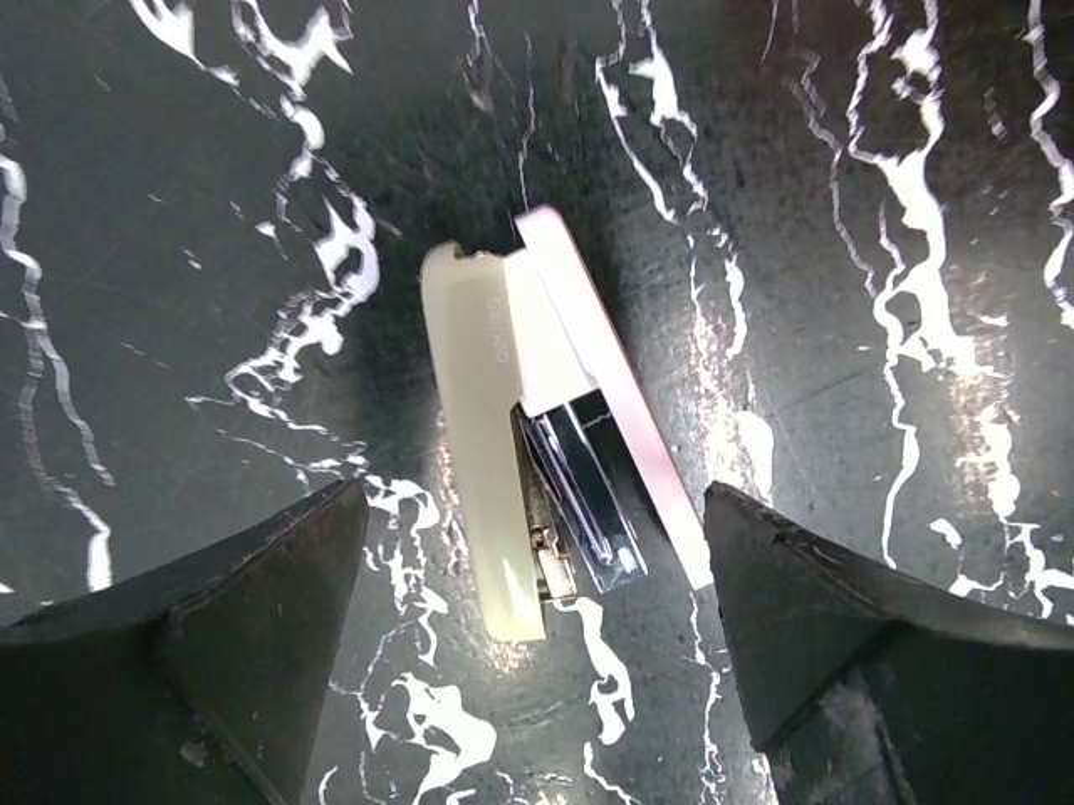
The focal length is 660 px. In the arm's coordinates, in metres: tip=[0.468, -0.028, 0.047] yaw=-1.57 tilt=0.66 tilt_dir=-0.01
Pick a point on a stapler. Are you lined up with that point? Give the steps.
Stapler: pixel (534, 378)
Going straight down, the gripper lands at: (531, 481)
Offset right in the picture ≈ 0.000 m
Offset up in the picture ≈ 0.025 m
Picture right, in the arm's axes = (cos(yaw), sin(yaw)) = (cos(-1.57), sin(-1.57)) = (0.001, -1.000)
Picture up, in the arm's axes = (-sin(yaw), cos(yaw)) = (1.000, 0.001)
Move = offset right * picture right + offset up * picture up = 0.000 * (0.001, -1.000) + 0.025 * (1.000, 0.001) = (0.025, 0.000) m
New position = tip + move = (0.468, -0.028) + (0.025, 0.000) = (0.493, -0.028) m
Length of the move = sqrt(0.025^2 + 0.000^2) = 0.025 m
Lined up (within 0.02 m)? 0.025 >= 0.02, so no
